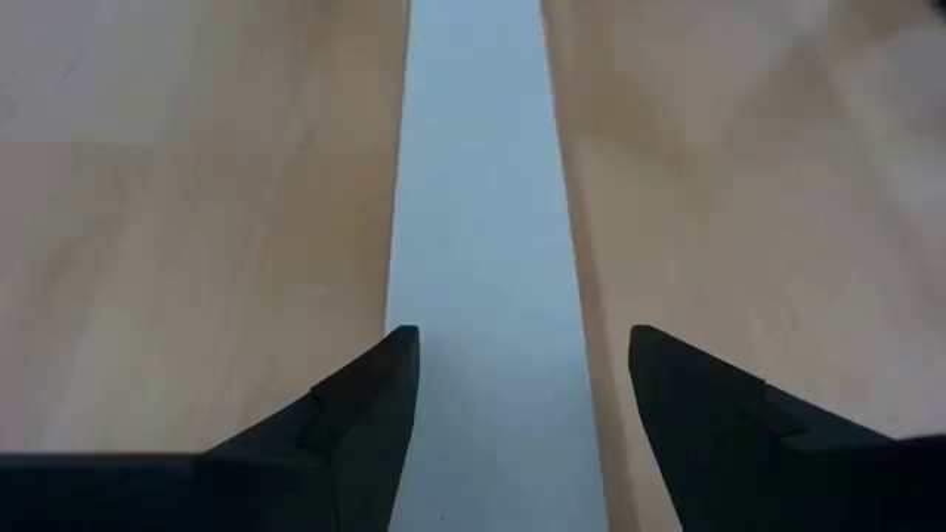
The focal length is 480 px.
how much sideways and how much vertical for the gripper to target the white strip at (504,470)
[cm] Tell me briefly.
Adjust 0.4 centimetres left and 2.3 centimetres down.

